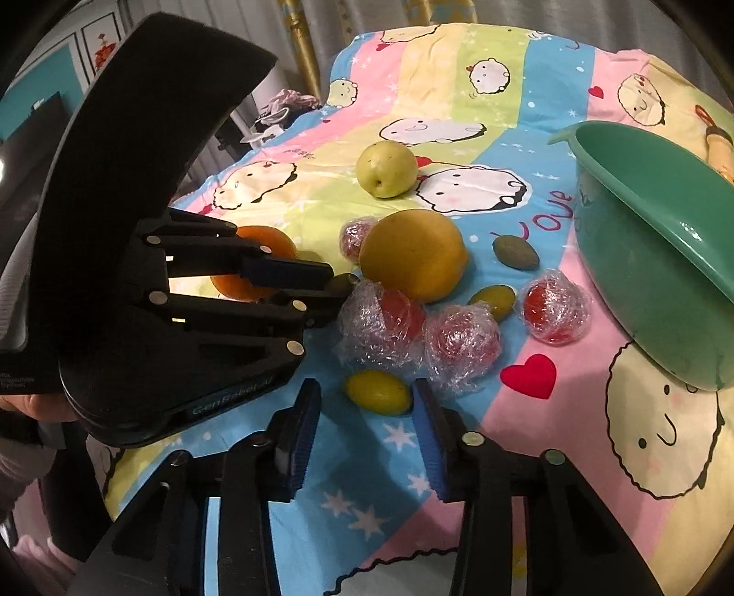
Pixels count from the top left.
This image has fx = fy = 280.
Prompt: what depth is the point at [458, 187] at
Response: I'd say 23.3 centimetres.

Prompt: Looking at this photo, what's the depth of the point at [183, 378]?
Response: The depth is 6.6 centimetres.

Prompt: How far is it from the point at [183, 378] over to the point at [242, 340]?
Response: ~2.7 centimetres

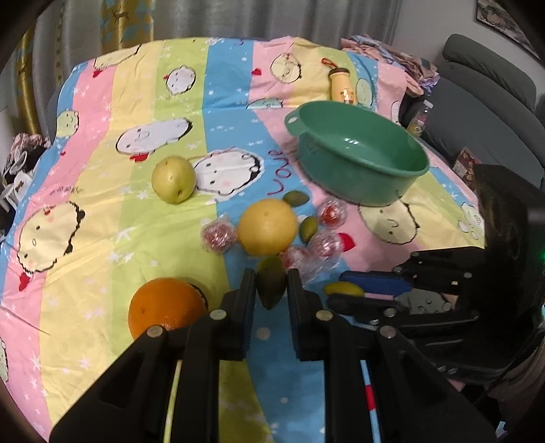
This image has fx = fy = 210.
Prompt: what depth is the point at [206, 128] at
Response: I'd say 36.8 centimetres.

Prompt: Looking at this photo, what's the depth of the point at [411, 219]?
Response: The depth is 25.9 centimetres.

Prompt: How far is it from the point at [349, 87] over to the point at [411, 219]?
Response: ~42.7 centimetres

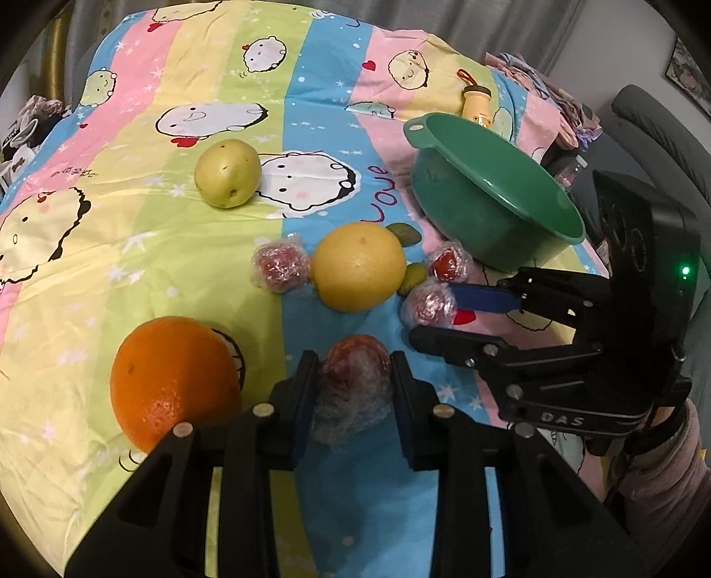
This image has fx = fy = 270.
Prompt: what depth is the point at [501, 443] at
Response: I'd say 6.4 centimetres.

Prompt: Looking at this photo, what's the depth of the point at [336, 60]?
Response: The depth is 36.2 centimetres.

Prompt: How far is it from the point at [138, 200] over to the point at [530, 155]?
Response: ~86.4 centimetres

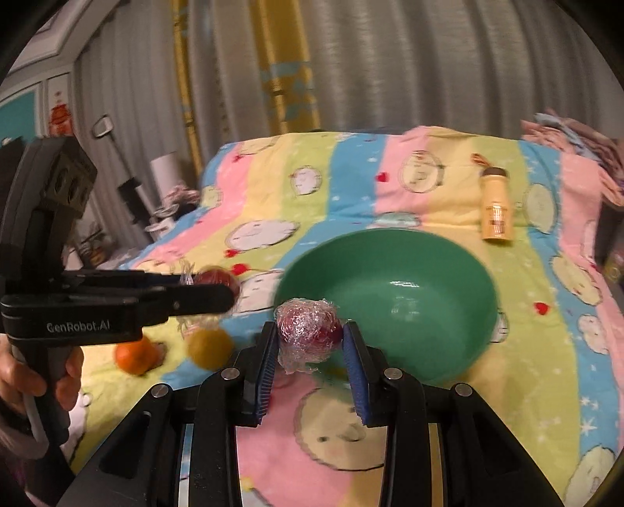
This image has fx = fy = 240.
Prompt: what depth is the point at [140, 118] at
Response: I'd say 106.0 centimetres.

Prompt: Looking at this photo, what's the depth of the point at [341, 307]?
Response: The depth is 29.1 centimetres.

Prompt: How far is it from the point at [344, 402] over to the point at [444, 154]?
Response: ~49.6 centimetres

